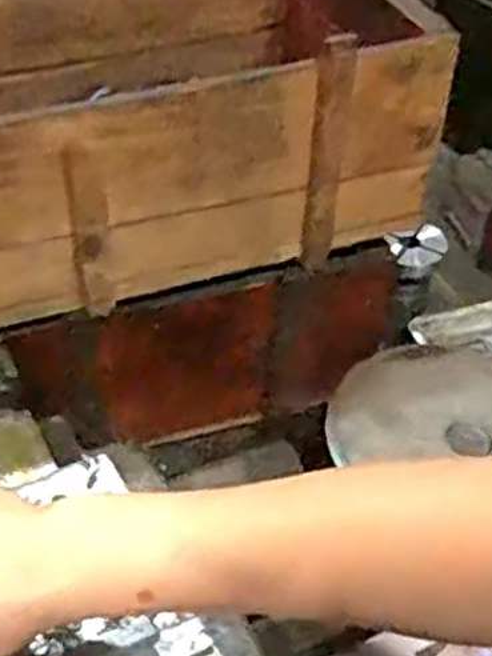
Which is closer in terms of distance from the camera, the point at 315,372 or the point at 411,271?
the point at 315,372

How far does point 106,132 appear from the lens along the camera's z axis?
57.3 cm

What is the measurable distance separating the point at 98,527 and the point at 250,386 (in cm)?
41.5

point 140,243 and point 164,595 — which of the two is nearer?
point 164,595

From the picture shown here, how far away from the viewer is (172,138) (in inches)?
23.44

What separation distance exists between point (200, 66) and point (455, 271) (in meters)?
1.745

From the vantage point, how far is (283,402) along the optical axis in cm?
78.1

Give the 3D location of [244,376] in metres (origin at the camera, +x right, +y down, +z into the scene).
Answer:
(-0.001, 0.041, 0.770)

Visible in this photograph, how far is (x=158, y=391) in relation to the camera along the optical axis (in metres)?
0.756

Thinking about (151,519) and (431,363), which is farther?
(431,363)

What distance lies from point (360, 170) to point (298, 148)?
5.2cm

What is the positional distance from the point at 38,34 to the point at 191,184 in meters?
0.233

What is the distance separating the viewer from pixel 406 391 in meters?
0.658

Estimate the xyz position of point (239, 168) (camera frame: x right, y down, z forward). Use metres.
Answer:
(-0.005, -0.107, 0.630)

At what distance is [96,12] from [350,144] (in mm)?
261

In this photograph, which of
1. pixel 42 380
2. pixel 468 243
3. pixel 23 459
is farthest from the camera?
pixel 468 243

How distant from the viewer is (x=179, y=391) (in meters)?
0.760

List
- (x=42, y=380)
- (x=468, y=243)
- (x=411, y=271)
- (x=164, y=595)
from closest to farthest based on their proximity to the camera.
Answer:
(x=164, y=595)
(x=42, y=380)
(x=411, y=271)
(x=468, y=243)

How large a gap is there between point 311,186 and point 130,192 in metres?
0.136

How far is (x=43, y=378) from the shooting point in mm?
720

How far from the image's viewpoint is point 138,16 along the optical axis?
0.782m

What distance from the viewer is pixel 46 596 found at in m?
0.353

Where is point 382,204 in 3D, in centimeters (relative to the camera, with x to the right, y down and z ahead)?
(9.9, -8.9, 69.1)
